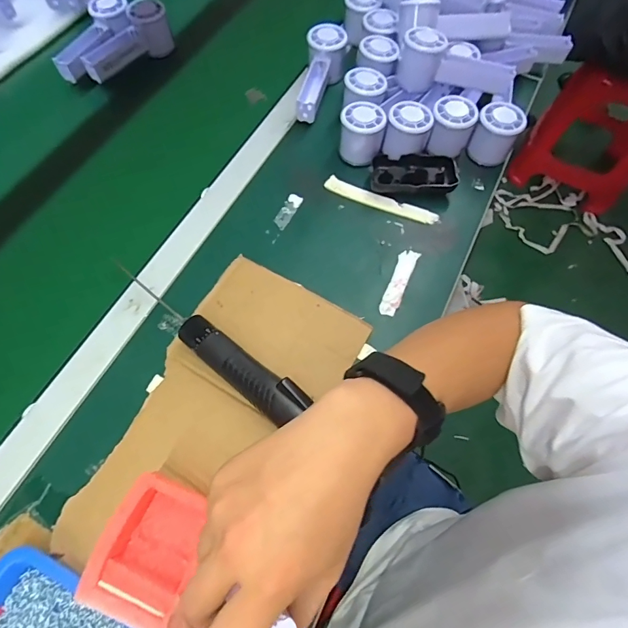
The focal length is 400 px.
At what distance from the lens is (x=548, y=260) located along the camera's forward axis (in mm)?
1383

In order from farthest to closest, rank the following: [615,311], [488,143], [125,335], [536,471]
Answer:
1. [615,311]
2. [488,143]
3. [125,335]
4. [536,471]

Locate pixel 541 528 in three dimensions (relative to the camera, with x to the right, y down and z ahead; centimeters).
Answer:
(15.0, 14.2, 26.3)

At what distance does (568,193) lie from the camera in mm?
1427

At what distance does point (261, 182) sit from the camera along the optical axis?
1.736ft

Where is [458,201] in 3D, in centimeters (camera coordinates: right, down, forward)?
(18.9, -14.7, 51.9)

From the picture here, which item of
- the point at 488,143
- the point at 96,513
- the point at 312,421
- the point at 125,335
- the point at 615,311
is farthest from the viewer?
the point at 615,311

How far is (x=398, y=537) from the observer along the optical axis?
0.51 meters

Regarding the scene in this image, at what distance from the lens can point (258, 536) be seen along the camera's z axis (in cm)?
20.3

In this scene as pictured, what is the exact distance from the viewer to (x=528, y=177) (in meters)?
1.53

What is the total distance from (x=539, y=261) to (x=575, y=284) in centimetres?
14.4

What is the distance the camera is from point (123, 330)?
445 mm

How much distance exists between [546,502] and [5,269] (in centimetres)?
61.7

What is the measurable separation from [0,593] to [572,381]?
0.48 meters

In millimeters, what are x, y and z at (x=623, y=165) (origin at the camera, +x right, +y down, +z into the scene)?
(1003, -480, 1289)

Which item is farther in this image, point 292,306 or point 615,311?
point 615,311

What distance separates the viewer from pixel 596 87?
1131 mm

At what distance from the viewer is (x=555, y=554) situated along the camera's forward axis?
0.24m

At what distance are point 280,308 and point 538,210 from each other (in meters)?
1.32

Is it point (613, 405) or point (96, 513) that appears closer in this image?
point (613, 405)

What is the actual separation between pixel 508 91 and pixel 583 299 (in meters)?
1.09

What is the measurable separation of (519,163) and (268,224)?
1386 millimetres

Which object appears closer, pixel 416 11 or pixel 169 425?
pixel 169 425
